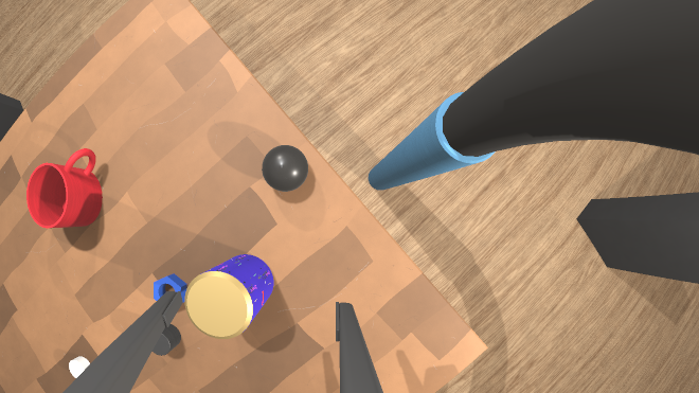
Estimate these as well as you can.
Quick one: lateral offset from the jaws to the nut?
(A) left 16 centimetres
(B) right 16 centimetres
-> A
Quick one: lateral offset from the jaws to the can at (x=229, y=296)?
(A) left 6 centimetres
(B) right 6 centimetres
-> A
Quick one: lateral offset from the jaws to the cylinder at (x=167, y=340)?
(A) right 16 centimetres
(B) left 16 centimetres
-> B
Quick one: lateral offset from the jaws to the mug?
(A) right 36 centimetres
(B) left 36 centimetres
-> B
Quick one: lateral offset from the jaws to the spot at (x=248, y=248)?
(A) right 7 centimetres
(B) left 7 centimetres
-> B
Quick one: lateral offset from the jaws to the spot at (x=395, y=352)?
(A) left 11 centimetres
(B) right 11 centimetres
-> B
